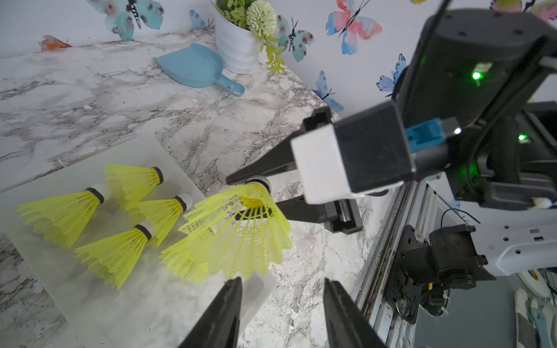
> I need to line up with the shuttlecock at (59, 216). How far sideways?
251 millimetres left
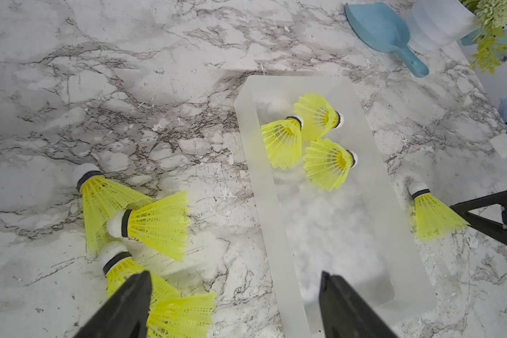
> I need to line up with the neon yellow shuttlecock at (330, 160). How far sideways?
129 millimetres right
